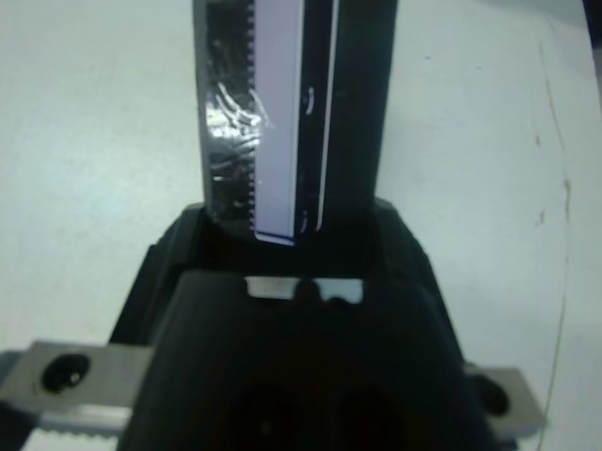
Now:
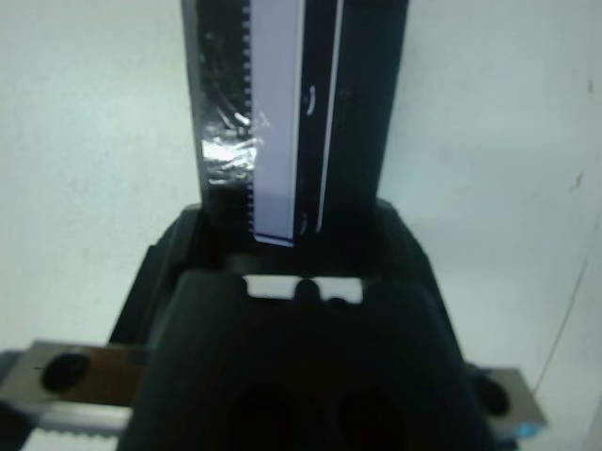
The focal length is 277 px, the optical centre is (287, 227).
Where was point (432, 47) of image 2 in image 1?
[402, 98]
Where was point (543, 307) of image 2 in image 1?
[532, 343]
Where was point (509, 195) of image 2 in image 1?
[480, 225]
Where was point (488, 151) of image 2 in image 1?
[457, 184]
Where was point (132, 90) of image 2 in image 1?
[146, 98]
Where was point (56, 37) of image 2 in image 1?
[89, 48]
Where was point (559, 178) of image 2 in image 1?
[523, 214]
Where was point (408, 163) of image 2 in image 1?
[388, 186]
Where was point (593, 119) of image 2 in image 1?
[544, 166]
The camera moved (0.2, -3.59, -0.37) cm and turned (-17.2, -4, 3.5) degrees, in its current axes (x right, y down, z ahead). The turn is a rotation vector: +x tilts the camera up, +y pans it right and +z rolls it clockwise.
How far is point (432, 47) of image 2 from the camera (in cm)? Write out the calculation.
Same point in image 1: (402, 98)
Lens distortion: small
Without the rotation = (402, 98) rotated by (17.2, 4, -3.5) degrees = (442, -42)
Disparity in y = -42 - 47 = -89 px
Pixels from centre = -42 - 227 = -269 px
Depth = (focal length × move down - pixels from centre × move ahead) / disparity = (277 × (-3.59) - (-269) × (-0.37)) / (-89) = (-994.43 - 99.53) / (-89) = -1093.96 / (-89) = 12.3 cm
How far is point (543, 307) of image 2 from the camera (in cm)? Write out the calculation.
Same point in image 1: (532, 343)
Lens distortion: small
Without the rotation = (532, 343) rotated by (17.2, 4, -3.5) degrees = (554, 243)
Disparity in y = 243 - 307 = -64 px
Pixels from centre = 243 - 227 = 16 px
Depth = (focal length × move down - pixels from centre × move ahead) / disparity = (277 × (-3.59) - 16 × (-0.37)) / (-64) = (-994.43 - (-5.92)) / (-64) = -988.51 / (-64) = 15.4 cm
